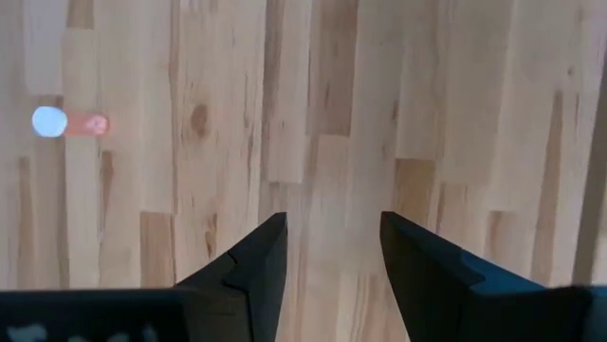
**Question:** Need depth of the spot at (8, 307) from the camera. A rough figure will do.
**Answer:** Its depth is about 35 millimetres.

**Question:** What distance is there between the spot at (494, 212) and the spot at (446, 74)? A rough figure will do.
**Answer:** Around 139 millimetres.

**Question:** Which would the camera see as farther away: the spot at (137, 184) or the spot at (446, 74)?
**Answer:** It would be the spot at (137, 184).

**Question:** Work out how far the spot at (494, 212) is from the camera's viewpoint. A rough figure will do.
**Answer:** 293 millimetres, roughly.

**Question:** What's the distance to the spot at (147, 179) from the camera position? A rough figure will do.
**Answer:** Depth: 328 millimetres.

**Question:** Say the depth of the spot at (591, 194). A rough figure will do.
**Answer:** 282 millimetres.

